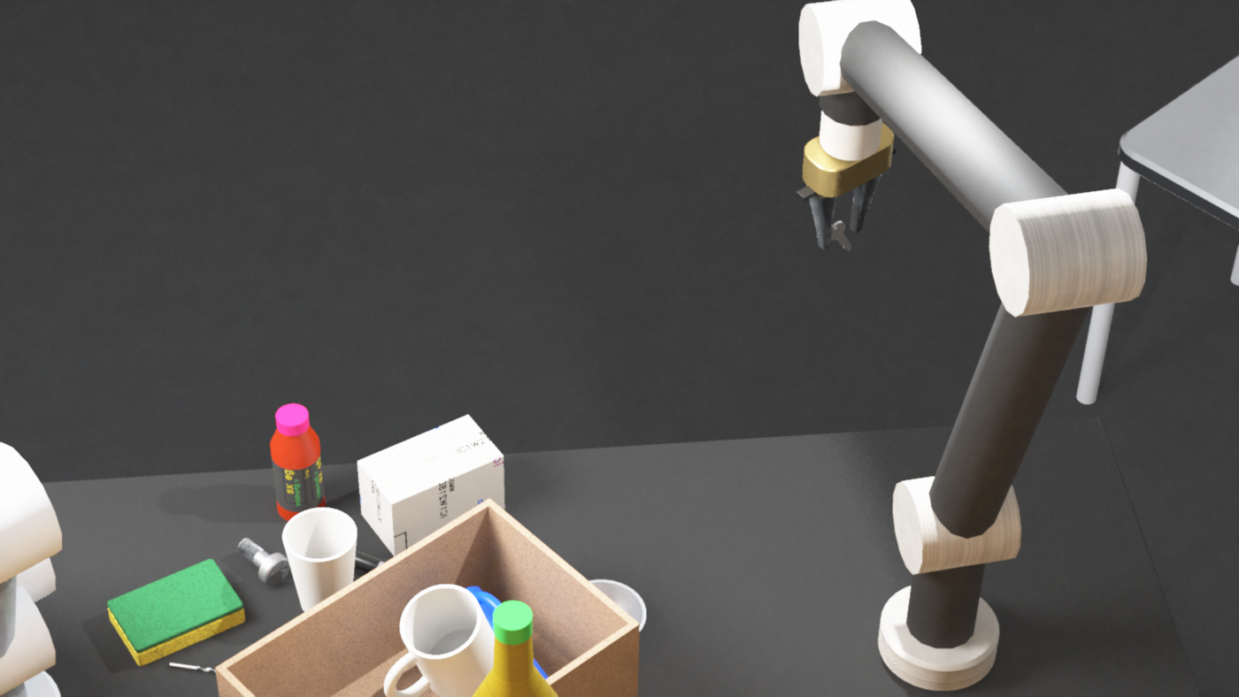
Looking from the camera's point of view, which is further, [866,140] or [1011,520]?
[866,140]

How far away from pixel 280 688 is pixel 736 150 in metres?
2.013

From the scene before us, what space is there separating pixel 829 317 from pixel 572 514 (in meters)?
1.387

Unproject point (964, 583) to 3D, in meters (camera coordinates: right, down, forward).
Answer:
(0.301, 0.205, 2.164)

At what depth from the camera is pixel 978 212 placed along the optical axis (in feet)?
6.165

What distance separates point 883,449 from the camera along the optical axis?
2.458 metres

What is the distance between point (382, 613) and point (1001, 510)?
55.0cm

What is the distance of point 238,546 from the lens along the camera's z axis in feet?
7.621

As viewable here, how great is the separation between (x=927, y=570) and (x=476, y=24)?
7.582 feet

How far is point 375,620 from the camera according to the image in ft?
7.209

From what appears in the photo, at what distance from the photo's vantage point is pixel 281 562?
229.9 cm

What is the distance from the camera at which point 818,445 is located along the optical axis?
8.074 feet

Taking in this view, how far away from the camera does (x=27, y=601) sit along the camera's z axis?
2080 mm

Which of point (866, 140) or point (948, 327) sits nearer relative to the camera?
point (866, 140)

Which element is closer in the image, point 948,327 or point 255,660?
point 255,660

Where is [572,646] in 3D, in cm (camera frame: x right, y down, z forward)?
(-4.3, 26.7, 222.7)

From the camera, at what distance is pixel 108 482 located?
2.409 meters
